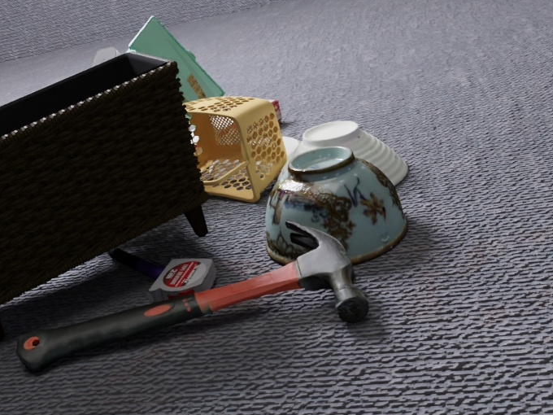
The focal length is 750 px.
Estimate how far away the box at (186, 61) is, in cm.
115.5
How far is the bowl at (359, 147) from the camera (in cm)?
98.1
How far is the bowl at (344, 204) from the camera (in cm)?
82.0
